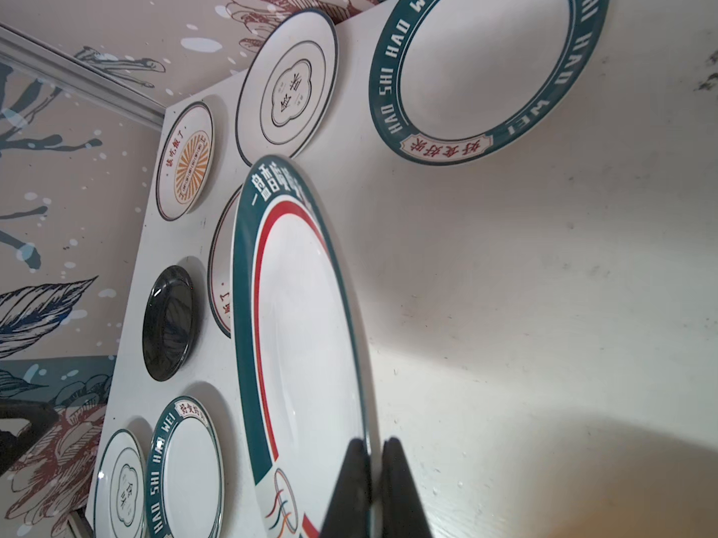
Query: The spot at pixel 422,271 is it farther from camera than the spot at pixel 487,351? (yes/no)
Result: Yes
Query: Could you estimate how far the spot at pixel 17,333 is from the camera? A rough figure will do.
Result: Estimated at 23 inches.
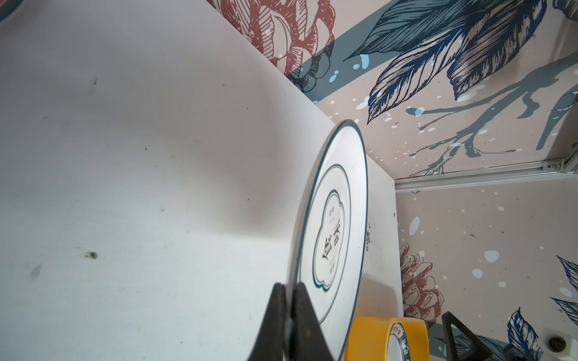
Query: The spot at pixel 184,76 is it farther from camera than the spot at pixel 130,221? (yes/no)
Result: Yes
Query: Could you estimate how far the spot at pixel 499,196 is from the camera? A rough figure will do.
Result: Estimated at 24 inches.
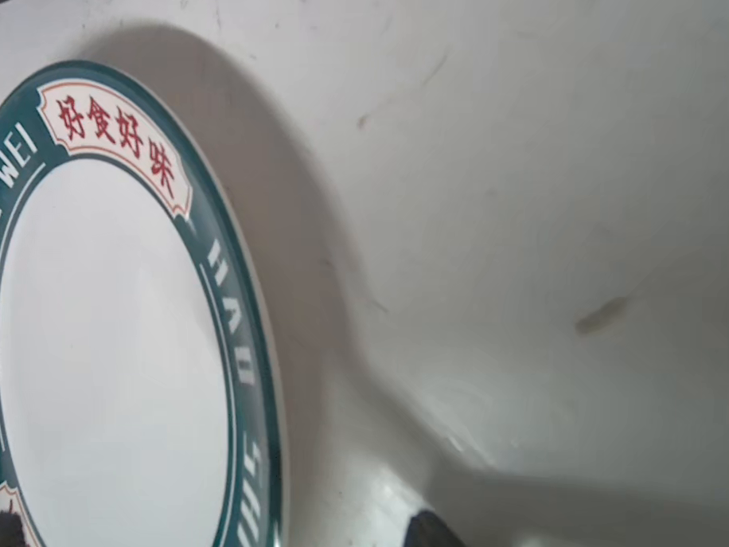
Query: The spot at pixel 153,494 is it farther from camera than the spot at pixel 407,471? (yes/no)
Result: Yes
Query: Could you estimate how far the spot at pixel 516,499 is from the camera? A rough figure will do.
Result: Estimated at 4 inches.
